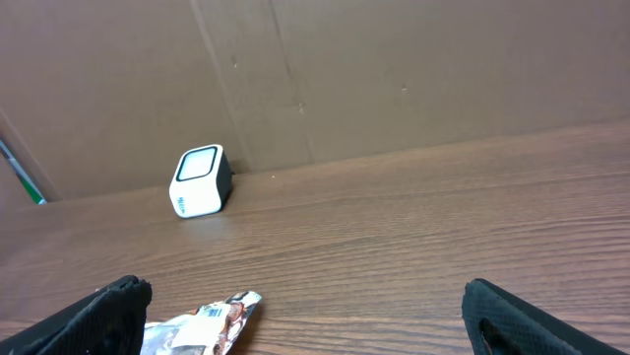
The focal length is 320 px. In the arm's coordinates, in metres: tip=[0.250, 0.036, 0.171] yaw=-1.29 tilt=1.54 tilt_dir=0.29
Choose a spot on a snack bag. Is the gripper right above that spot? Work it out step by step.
Snack bag: pixel (202, 331)
Going straight down, the gripper lands: below the image
Error right in the image ≈ -0.141 m
Error up in the image ≈ 0.125 m
Image right, in the arm's axes = (cos(yaw), sin(yaw)) = (cos(-1.29), sin(-1.29)) = (0.277, -0.961)
Image up, in the arm's axes = (-sin(yaw), cos(yaw)) = (0.961, 0.277)
Move = error right * image right + error up * image up = -0.141 * (0.277, -0.961) + 0.125 * (0.961, 0.277) = (0.081, 0.170) m
Goal = tip + move = (0.250, 0.036) + (0.081, 0.170) = (0.331, 0.206) m
Distance to move = sqrt(0.081^2 + 0.170^2) = 0.188 m
Lined up (within 0.02 m)? 0.188 >= 0.02, so no
